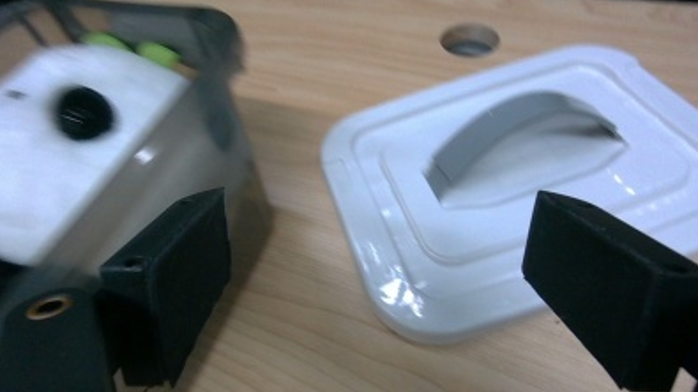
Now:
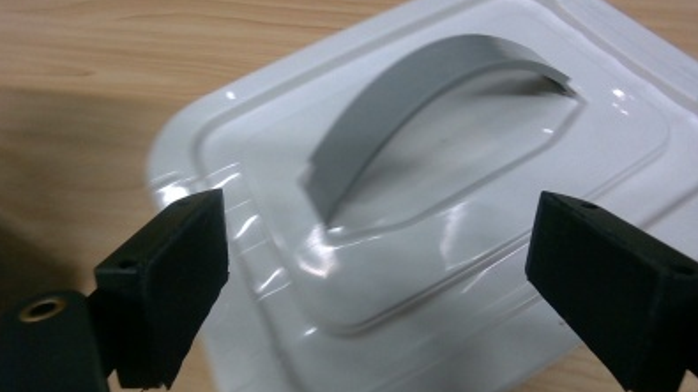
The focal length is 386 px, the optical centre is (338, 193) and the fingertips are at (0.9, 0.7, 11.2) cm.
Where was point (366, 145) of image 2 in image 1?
[467, 155]
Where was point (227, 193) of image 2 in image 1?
[373, 174]
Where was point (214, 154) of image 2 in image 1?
[364, 149]
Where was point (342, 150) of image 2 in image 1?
[451, 156]
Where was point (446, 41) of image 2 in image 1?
[530, 94]
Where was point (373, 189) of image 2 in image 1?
[471, 182]
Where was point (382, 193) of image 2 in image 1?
[476, 185]
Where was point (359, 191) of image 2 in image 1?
[461, 182]
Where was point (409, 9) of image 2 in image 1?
[505, 70]
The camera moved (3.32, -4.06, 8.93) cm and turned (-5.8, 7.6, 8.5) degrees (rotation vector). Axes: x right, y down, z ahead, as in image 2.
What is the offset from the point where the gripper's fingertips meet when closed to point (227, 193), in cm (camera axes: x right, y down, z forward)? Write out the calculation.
Match in image 1: (373, 174)
Lens distortion: small
Corrected for the turn = (373, 174) rotated by (5.8, -7.6, -8.5) degrees = (316, 133)
Disparity in x = 316 − 227 = 89 px
Pixels from centre = 316 − 338 = -22 px
Depth = (focal length × move right − pixels from centre × move ahead) / disparity = (386 × 3.32 − (-22) × 8.93) / 89 = (1281.52 − (-196.46)) / 89 = 1477.98 / 89 = 16.6 cm
Right of the camera = (x − centre x) × depth / focal length = (227 − 338) × 16.6 / 386 = -4.8 cm
Down from the camera = (y − centre y) × depth / focal length = (193 − 193) × 16.6 / 386 = 0.0 cm
From the fingertips = (right, down, depth) − fingertips = (-4.8, 0.0, 16.6) − (0.9, 0.7, 11.2) = (-5.7, -0.7, 5.4) cm
Would closing now pinch that exact spot? no
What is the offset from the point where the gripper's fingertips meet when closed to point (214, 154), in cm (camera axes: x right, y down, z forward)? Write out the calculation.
Match in image 1: (364, 149)
Lens distortion: small
Corrected for the turn = (364, 149) rotated by (5.8, -7.6, -8.5) degrees = (303, 109)
Disparity in x = 303 − 214 = 89 px
Pixels from centre = 303 − 338 = -35 px
Depth = (focal length × move right − pixels from centre × move ahead) / disparity = (386 × 3.32 − (-35) × 8.93) / 89 = (1281.52 − (-312.55)) / 89 = 1594.07 / 89 = 17.9 cm
Right of the camera = (x − centre x) × depth / focal length = (214 − 338) × 17.9 / 386 = -5.8 cm
Down from the camera = (y − centre y) × depth / focal length = (154 − 193) × 17.9 / 386 = -1.8 cm
From the fingertips = (right, down, depth) − fingertips = (-5.8, -1.8, 17.9) − (0.9, 0.7, 11.2) = (-6.7, -2.5, 6.7) cm
Would closing now pinch that exact spot? no
